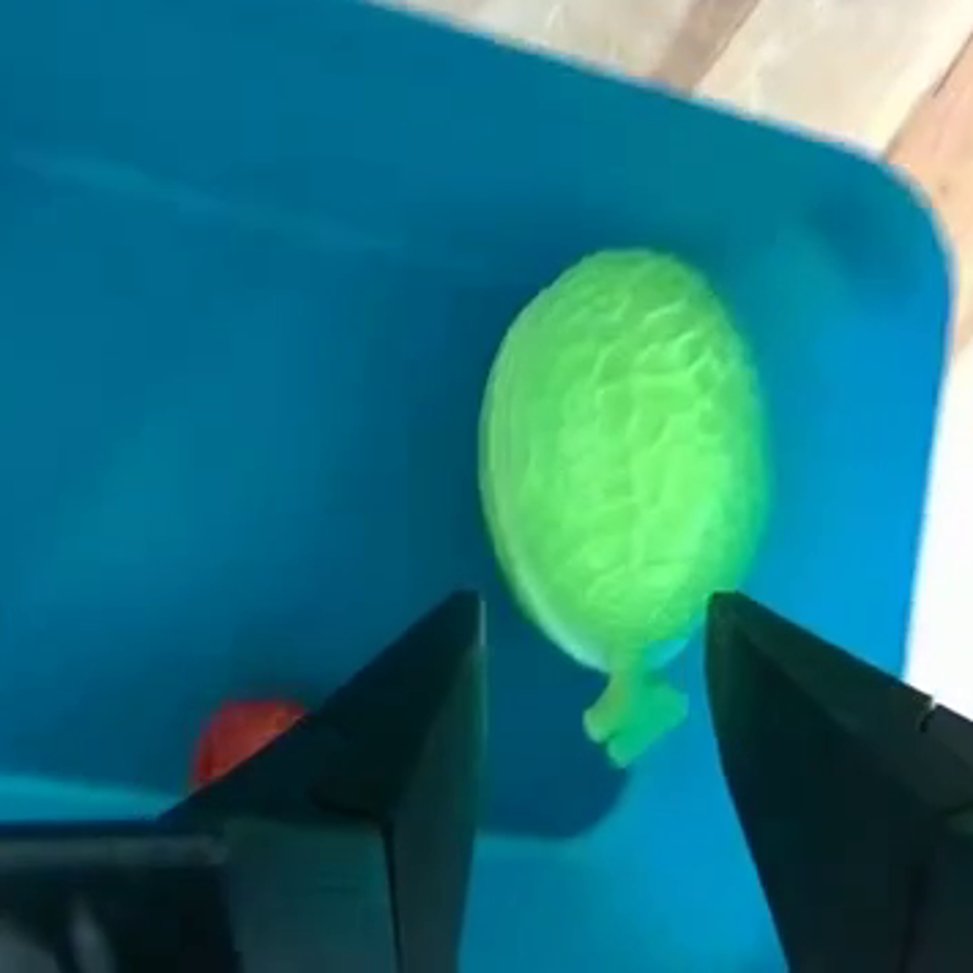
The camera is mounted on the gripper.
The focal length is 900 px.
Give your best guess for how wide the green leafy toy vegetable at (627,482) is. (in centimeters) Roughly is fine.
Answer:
5
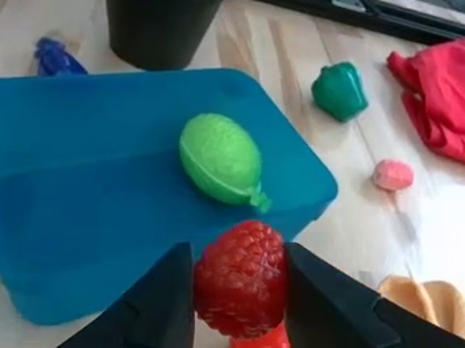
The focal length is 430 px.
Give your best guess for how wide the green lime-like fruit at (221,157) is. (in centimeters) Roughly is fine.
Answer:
5
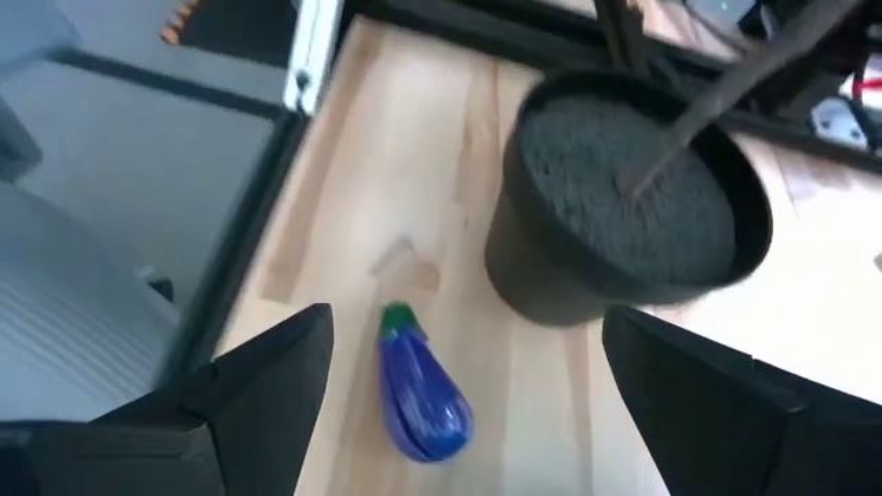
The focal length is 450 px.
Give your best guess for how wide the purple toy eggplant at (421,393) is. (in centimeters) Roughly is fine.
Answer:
3
